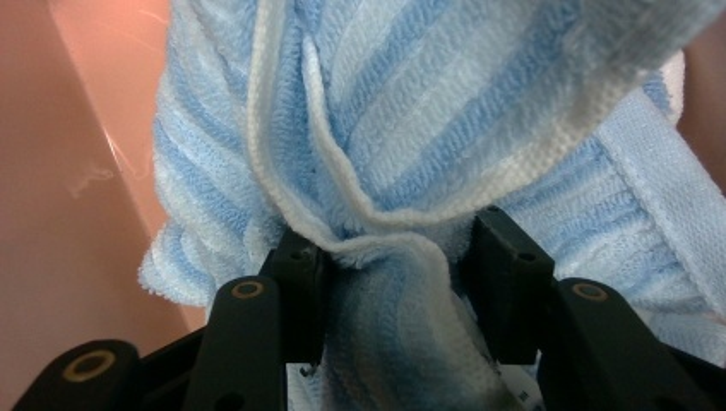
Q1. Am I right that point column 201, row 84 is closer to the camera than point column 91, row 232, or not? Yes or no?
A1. Yes

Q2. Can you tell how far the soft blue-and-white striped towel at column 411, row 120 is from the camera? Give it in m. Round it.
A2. About 0.08 m

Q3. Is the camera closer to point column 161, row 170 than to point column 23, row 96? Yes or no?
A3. Yes

